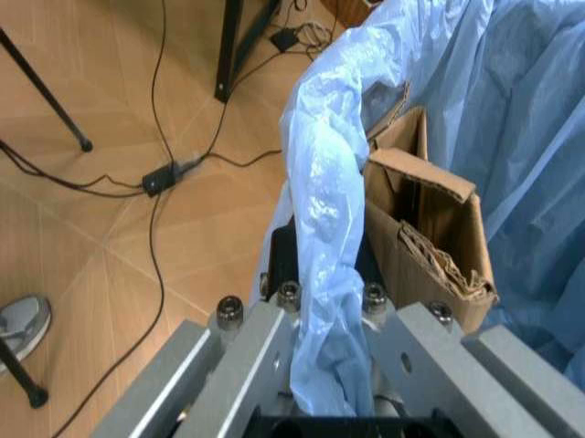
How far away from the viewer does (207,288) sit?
91.6 centimetres

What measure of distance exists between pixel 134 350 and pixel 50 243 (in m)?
0.343

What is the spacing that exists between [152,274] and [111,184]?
0.281m

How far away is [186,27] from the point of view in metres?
1.403

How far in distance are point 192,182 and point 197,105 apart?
0.993 ft

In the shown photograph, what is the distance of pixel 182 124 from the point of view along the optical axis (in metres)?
1.151

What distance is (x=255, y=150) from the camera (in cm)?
121.6

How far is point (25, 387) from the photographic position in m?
0.652

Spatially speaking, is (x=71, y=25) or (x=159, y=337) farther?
(x=71, y=25)

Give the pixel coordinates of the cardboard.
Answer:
[429,229]

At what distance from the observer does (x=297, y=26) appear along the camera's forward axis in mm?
1707

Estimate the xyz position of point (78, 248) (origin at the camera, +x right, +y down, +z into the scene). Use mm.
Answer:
(-618, 57, 846)

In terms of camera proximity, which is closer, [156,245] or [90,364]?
[90,364]

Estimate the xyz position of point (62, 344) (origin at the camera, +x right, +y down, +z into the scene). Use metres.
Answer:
(-0.581, 0.232, 0.742)

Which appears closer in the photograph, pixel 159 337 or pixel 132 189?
pixel 159 337

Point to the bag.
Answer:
(319,210)

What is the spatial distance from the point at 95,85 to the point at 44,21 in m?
0.315

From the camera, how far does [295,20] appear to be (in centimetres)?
173.5

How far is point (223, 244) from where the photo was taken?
0.997 meters
